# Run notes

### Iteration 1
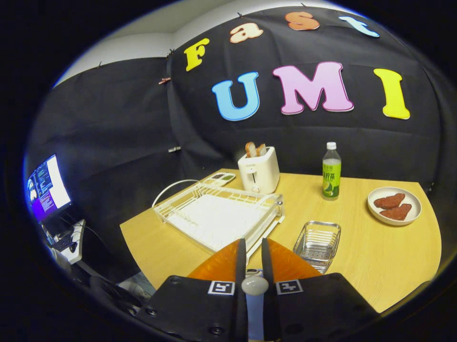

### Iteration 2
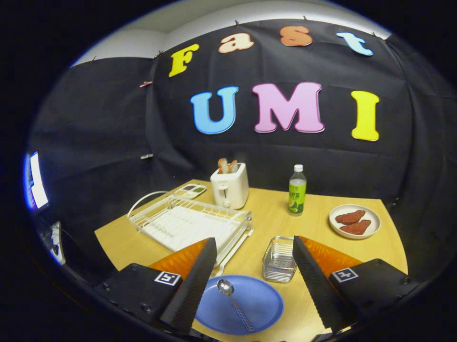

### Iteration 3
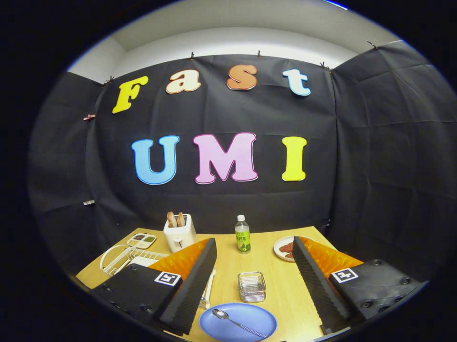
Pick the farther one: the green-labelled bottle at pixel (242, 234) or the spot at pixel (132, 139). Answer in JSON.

{"result": "spot at pixel (132, 139)"}

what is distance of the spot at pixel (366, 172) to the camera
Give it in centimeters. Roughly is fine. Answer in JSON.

{"result_cm": 64}

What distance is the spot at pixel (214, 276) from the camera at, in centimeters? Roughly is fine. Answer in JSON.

{"result_cm": 45}

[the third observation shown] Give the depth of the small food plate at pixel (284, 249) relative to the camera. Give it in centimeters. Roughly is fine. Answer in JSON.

{"result_cm": 57}

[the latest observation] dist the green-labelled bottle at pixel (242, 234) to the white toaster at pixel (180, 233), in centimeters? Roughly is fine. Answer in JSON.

{"result_cm": 25}

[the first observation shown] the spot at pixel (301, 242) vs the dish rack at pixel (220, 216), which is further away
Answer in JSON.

{"result": "dish rack at pixel (220, 216)"}

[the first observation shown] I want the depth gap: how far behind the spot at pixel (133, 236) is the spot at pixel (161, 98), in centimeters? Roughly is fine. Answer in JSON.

{"result_cm": 59}

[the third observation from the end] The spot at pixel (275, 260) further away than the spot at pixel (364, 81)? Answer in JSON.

{"result": false}

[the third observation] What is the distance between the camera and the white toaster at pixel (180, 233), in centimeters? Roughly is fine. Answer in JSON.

{"result_cm": 56}

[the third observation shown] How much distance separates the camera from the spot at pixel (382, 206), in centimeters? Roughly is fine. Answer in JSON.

{"result_cm": 51}

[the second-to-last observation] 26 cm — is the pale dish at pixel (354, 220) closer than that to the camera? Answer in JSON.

{"result": false}

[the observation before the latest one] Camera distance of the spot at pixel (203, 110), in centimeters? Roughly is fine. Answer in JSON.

{"result_cm": 86}

